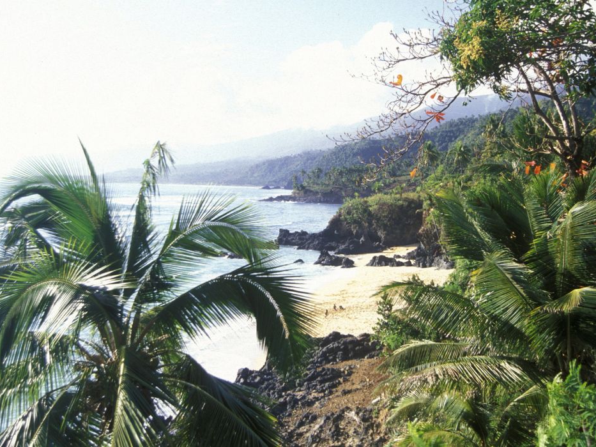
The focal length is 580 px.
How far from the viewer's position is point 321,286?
28044 millimetres

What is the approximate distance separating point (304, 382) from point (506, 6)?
10.3m

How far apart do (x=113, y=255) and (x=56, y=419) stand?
1618 millimetres

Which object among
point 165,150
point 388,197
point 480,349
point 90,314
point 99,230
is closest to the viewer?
point 90,314

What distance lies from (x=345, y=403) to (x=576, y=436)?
26.7 ft

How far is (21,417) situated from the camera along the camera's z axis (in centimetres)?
474

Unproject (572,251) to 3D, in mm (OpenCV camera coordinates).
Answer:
(2698, 274, 5740)

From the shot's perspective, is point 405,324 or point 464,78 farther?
point 405,324

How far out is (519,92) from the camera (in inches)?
291

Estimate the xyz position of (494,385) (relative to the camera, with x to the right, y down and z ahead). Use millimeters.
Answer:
(2221, 1837, 6594)

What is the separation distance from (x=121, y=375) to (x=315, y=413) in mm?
7907

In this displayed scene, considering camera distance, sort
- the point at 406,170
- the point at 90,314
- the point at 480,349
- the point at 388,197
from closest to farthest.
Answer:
the point at 90,314 < the point at 480,349 < the point at 388,197 < the point at 406,170

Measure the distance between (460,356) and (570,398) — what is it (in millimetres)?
2716

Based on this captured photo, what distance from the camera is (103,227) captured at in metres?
5.69

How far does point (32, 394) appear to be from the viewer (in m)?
5.33

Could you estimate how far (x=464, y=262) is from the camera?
11.2 meters

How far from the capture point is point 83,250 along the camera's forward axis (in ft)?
18.3

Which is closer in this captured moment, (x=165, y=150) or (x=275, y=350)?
(x=275, y=350)

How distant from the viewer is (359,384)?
1300 cm

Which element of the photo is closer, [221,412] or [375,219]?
[221,412]

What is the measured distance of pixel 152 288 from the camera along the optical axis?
5.53m

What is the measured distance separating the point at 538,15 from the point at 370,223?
3784 centimetres

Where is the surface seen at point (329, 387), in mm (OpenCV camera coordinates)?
(723, 3757, 13167)
